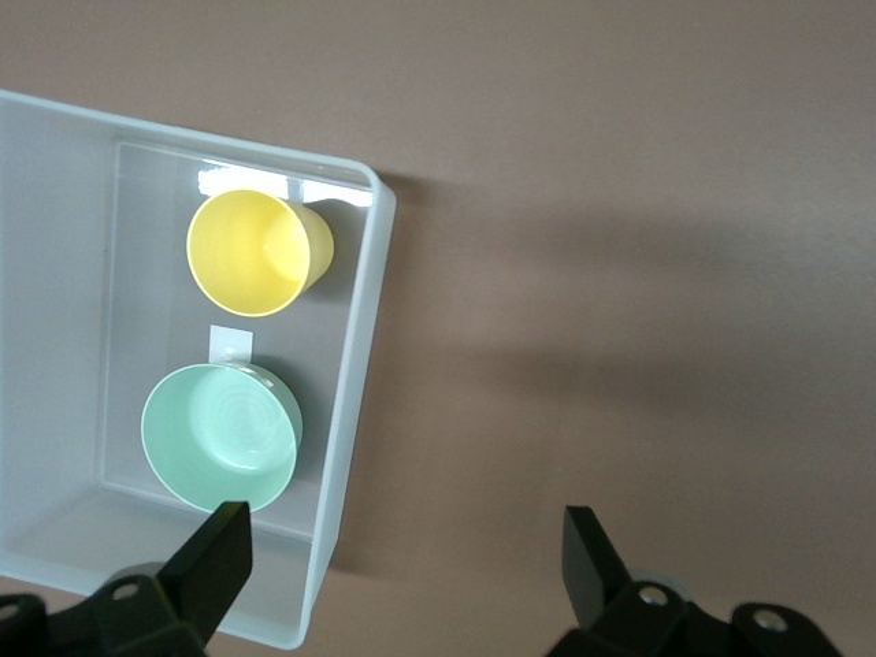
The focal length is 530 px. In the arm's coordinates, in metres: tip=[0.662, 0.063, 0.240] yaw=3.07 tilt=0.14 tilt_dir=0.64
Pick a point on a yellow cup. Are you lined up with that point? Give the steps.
Yellow cup: at (260, 249)
Spot straight below the gripper: (463, 358)
Gap right in the image: about -0.144 m
Gap up in the image: about 0.085 m
Image right, in the arm's axes = (cos(yaw), sin(yaw)) = (cos(3.07), sin(3.07)) = (-0.997, 0.072)
Image up, in the arm's axes = (-sin(yaw), cos(yaw)) = (-0.072, -0.997)
Move = gap right * image right + gap up * image up = -0.144 * (-0.997, 0.072) + 0.085 * (-0.072, -0.997) = (0.137, -0.095) m
New position = tip + move = (0.662, 0.063) + (0.137, -0.095) = (0.799, -0.032) m
Length of the move = sqrt(0.137^2 + (-0.095)^2) = 0.167 m
Lined up (within 0.02 m)? 0.167 >= 0.02, so no
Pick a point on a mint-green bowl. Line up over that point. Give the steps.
Mint-green bowl: at (221, 427)
Spot straight below the gripper: (463, 358)
Gap right in the image: about -0.200 m
Gap up in the image: about -0.059 m
Image right, in the arm's axes = (cos(yaw), sin(yaw)) = (cos(3.07), sin(3.07)) = (-0.997, 0.072)
Image up, in the arm's axes = (-sin(yaw), cos(yaw)) = (-0.072, -0.997)
Move = gap right * image right + gap up * image up = -0.200 * (-0.997, 0.072) + (-0.059) * (-0.072, -0.997) = (0.204, 0.044) m
New position = tip + move = (0.662, 0.063) + (0.204, 0.044) = (0.866, 0.107) m
Length of the move = sqrt(0.204^2 + 0.044^2) = 0.209 m
Lined up to begin with (within 0.02 m)? 0.209 >= 0.02, so no
